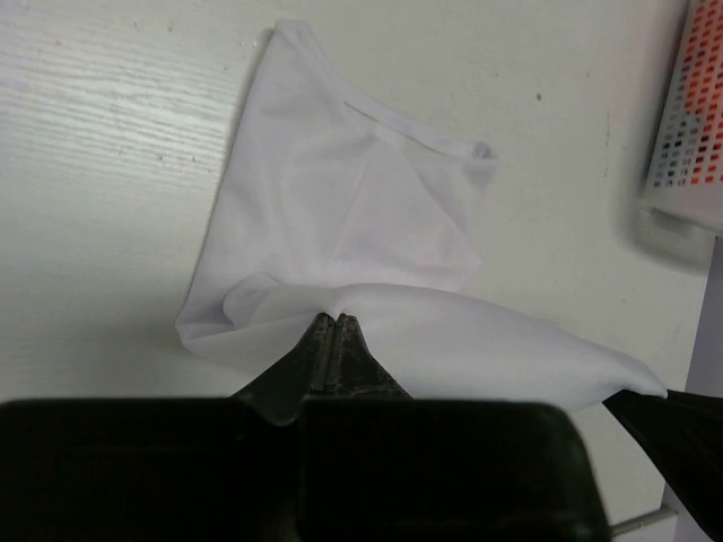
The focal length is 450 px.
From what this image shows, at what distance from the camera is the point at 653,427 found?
0.23 meters

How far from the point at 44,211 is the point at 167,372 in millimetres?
116

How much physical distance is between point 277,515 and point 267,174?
0.26 meters

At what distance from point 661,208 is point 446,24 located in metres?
0.32

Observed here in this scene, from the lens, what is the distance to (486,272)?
1.316 feet

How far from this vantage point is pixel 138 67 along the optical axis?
24.8 centimetres

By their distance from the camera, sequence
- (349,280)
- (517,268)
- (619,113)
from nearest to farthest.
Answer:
(349,280)
(517,268)
(619,113)

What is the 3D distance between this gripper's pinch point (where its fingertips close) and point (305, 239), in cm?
16.9

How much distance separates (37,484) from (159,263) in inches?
10.15

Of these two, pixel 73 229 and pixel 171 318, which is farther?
pixel 171 318

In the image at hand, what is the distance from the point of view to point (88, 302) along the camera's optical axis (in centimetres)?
25.4

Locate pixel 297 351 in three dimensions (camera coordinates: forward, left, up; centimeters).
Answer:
(10.7, 1.3, -1.8)

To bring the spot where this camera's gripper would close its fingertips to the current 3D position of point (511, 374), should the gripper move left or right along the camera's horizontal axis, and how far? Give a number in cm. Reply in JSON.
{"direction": "right", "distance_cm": 7.5}

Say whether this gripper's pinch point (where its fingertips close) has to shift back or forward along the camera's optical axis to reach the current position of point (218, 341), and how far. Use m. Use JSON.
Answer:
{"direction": "forward", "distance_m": 0.125}

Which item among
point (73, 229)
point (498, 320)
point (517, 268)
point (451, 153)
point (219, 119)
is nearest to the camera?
point (498, 320)

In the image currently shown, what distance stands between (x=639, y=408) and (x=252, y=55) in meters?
0.30

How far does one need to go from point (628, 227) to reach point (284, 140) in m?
0.41

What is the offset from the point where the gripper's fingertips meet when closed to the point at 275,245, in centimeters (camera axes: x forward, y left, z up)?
(14.9, 4.7, 3.7)

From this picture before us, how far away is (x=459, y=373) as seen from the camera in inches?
7.26

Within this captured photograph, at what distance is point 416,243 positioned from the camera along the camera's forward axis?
35.7 cm

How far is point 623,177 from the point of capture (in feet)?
1.57

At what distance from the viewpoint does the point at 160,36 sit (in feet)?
0.82

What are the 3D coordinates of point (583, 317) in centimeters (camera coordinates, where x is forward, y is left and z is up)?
(48.2, -25.2, -4.7)

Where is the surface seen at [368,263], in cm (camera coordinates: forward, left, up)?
(34.0, -1.2, 0.9)

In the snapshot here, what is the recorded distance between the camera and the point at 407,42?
32.7 centimetres

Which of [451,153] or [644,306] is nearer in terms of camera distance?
[451,153]

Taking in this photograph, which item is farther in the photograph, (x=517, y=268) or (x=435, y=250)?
(x=517, y=268)
